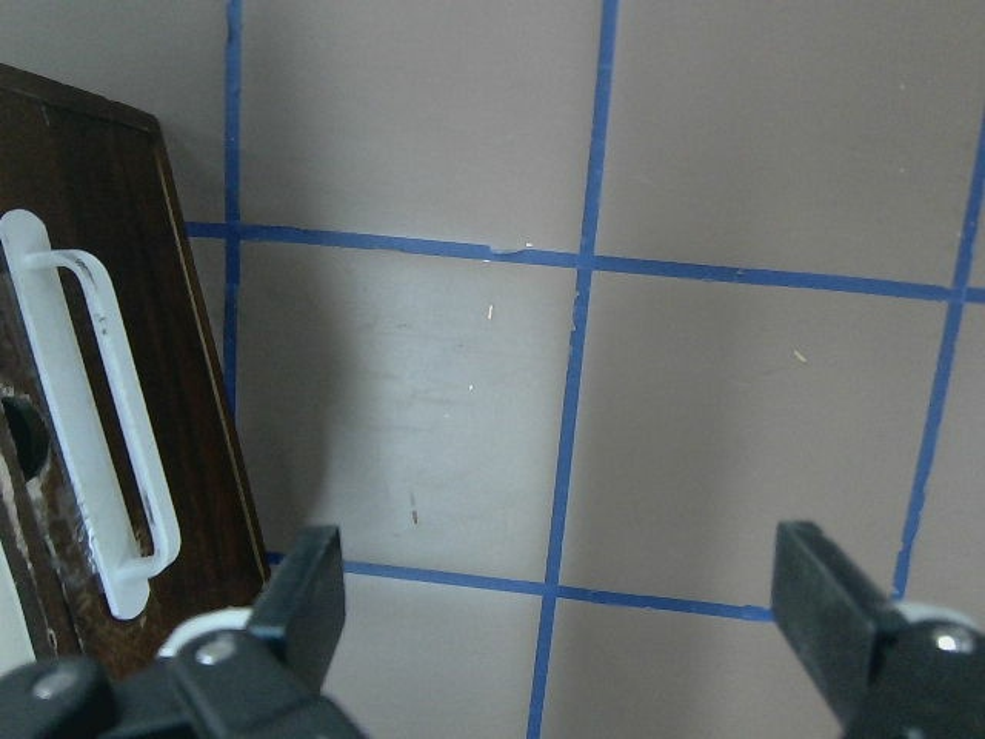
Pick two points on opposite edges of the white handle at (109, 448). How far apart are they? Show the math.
Physical span ≈ 17.7 cm
Edge pixels: (47, 232), (147, 578)
Span in pixels = √((147 − 47)² + (578 − 232)²) = 360 px
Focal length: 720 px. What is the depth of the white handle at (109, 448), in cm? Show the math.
Depth = focal length × physical span / span in pixels = 720 × 17.7 / 360 = 35.4 cm
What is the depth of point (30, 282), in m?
0.322
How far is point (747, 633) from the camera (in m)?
0.505
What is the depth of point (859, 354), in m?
0.465
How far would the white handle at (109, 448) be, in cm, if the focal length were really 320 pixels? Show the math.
Depth = focal length × physical span / span in pixels = 320 × 17.7 / 360 = 15.7 cm
